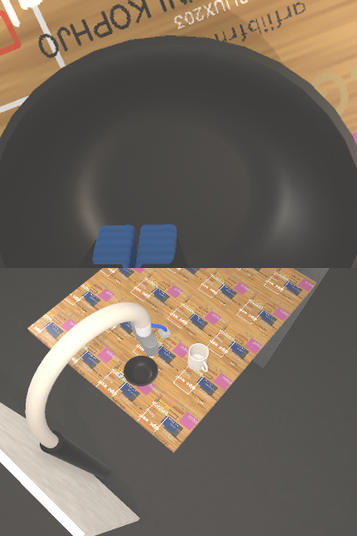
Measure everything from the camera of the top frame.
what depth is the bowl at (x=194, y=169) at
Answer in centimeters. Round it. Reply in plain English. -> In camera coordinates, the bowl at (x=194, y=169) has a depth of 25 cm.
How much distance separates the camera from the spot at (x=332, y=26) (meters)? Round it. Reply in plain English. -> Looking through the camera, the spot at (x=332, y=26) is about 0.23 m away.
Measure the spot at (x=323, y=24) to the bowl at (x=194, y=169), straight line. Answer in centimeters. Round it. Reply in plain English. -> A straight line from the spot at (x=323, y=24) to the bowl at (x=194, y=169) would be 8 cm long.
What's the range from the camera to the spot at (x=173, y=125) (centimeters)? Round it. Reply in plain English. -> The spot at (x=173, y=125) has a depth from the camera of 24 cm.
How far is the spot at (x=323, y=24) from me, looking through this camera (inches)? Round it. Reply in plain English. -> The spot at (x=323, y=24) appears at a camera distance of 9 in.
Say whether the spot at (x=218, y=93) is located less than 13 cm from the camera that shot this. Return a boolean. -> False
